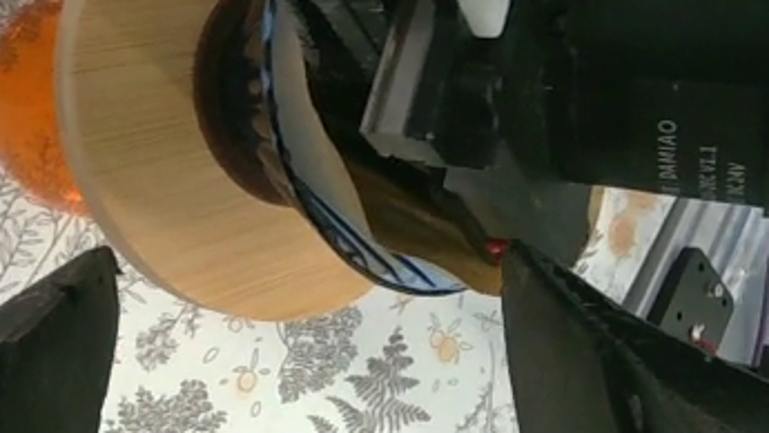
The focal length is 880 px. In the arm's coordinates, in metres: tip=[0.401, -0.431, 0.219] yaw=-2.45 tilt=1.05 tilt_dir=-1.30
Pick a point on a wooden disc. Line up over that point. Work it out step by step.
Wooden disc: at (239, 255)
Going straight down, the gripper lands at: (151, 251)
Offset right in the picture ≈ 0.024 m
Offset up in the picture ≈ -0.002 m
Picture right, in the arm's axes = (cos(yaw), sin(yaw)) = (cos(-2.45), sin(-2.45)) = (-0.770, -0.638)
Picture up, in the arm's axes = (-sin(yaw), cos(yaw)) = (0.638, -0.770)
Move = offset right × picture right + offset up × picture up = 0.024 × (-0.770, -0.638) + (-0.002) × (0.638, -0.770) = (-0.020, -0.014) m
Goal = tip + move = (0.401, -0.431) + (-0.020, -0.014) = (0.381, -0.445) m
Length of the move = √((-0.020)² + (-0.014)²) = 0.024 m
Lined up before moving (within 0.02 m)? 0.024 ≥ 0.02, so no
